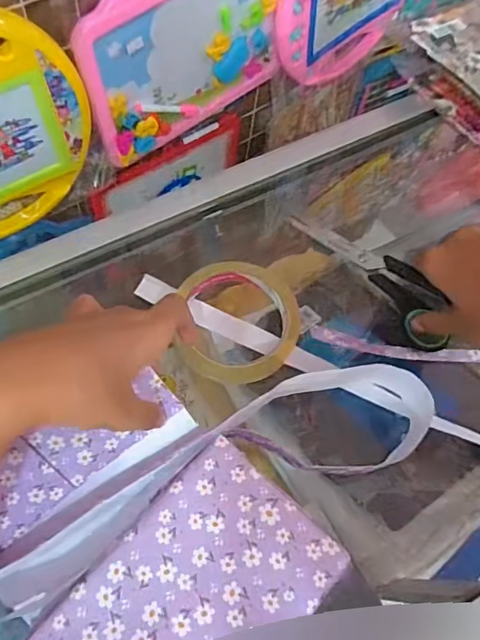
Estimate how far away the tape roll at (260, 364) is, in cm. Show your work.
Edge pixels: (175, 345), (296, 345)
True size ≈ 8.9 cm
Apparent size = 296 − 175 = 121 px
Focal length ≈ 490 px
Distance = focal length × true size / apparent size = 490 × 8.9 / 121 = 36.0 cm
